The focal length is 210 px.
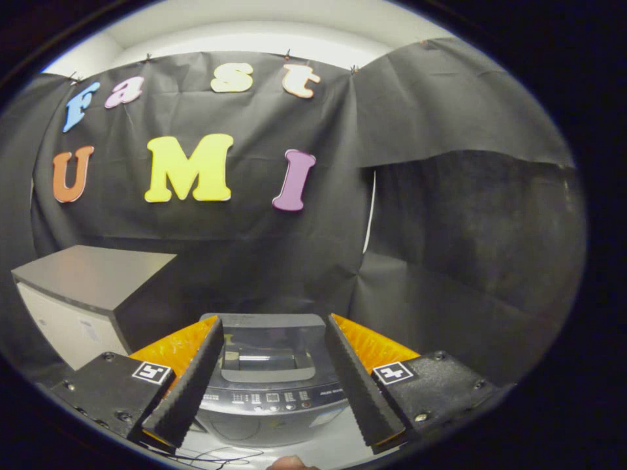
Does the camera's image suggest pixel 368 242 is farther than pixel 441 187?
Yes

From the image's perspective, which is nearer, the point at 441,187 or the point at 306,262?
the point at 441,187

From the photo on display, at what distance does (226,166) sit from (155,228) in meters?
0.41

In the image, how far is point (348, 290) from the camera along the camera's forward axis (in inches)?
35.59

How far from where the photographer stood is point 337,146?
825 millimetres

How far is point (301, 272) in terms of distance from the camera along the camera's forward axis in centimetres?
91.2

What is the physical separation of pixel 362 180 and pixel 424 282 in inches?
20.79

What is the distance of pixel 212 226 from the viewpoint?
743 mm

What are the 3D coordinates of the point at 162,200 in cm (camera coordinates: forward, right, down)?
(64.5, -56.7, -15.7)

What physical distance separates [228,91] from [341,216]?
76.6 cm

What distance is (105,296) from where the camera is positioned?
186 mm

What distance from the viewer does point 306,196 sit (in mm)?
837

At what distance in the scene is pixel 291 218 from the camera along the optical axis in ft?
2.75

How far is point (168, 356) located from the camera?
0.220ft

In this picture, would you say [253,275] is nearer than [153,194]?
No

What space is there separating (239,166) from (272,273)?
52.1cm

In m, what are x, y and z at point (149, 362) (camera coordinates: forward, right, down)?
(0.055, -0.071, 0.069)

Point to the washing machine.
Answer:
(272, 398)
